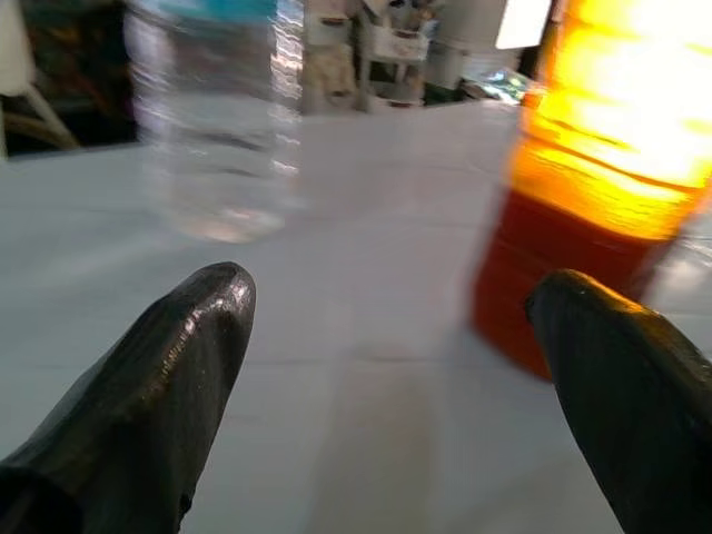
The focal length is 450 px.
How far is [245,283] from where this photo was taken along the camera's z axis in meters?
0.095

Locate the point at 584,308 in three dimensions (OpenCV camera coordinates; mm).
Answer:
(42, 9, 83)

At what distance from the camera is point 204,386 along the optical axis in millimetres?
73

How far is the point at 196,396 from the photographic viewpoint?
2.75 inches

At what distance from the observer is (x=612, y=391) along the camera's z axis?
72mm

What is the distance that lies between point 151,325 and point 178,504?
0.028 metres

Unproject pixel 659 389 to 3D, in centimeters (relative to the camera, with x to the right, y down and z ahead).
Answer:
(4.2, 1.8, 6.2)

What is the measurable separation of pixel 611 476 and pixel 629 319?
0.026 metres

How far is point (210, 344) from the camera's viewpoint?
78mm

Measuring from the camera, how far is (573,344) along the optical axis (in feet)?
0.281

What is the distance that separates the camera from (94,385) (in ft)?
0.195

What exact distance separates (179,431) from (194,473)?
0.043 ft

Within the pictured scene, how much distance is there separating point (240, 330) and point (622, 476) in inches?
2.80

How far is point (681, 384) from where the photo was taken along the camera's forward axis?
0.198ft

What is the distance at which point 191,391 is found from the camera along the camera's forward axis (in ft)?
0.225

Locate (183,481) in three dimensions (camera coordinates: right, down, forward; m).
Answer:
(-0.027, 0.034, 0.069)

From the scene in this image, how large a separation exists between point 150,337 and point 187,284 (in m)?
0.017
